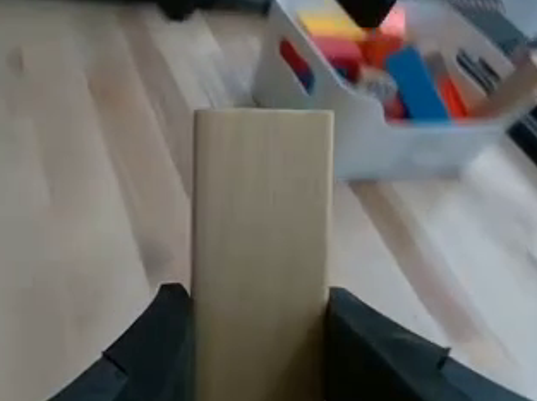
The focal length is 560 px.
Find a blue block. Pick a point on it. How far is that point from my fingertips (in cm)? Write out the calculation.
Where the fingertips would meet: pixel (260, 310), depth ≈ 10.9 cm
Blue block: pixel (405, 65), depth ≈ 41.3 cm
Ahead = object depth − fingertip depth = 41.3 − 10.9 = 30.4 cm
Right of the fingertips ≈ 13.8 cm
Down from the fingertips ≈ -13.0 cm
Straight-line distance = √(ahead² + right² + down²) = √(30.4² + 13.8² + (-13.0)²) = 35.8 cm
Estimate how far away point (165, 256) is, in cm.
32.5
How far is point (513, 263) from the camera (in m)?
0.412
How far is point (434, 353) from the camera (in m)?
0.075
